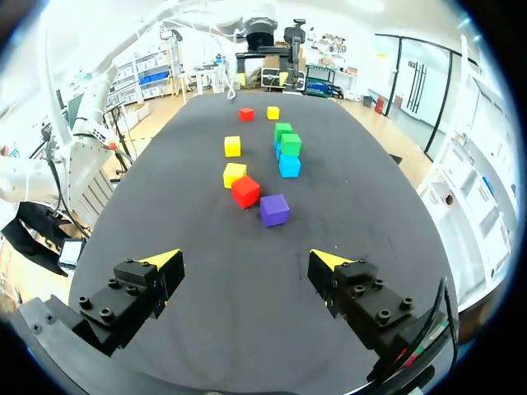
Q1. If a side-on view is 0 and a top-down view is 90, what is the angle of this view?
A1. 48°

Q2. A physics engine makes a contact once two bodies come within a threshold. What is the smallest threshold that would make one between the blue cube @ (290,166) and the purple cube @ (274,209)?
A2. 72 millimeters

